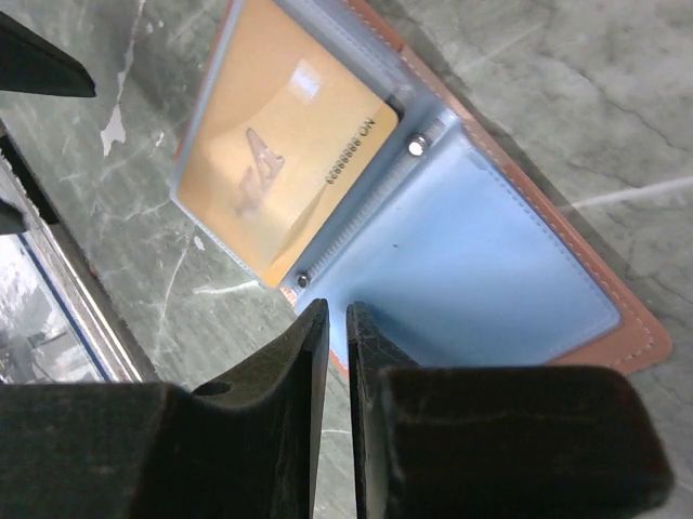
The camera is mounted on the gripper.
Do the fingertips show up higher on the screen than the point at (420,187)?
no
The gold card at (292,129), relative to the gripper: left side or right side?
left
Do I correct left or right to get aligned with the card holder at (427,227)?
right
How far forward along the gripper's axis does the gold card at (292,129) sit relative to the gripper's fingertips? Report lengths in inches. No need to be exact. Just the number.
1
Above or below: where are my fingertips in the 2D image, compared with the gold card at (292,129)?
below
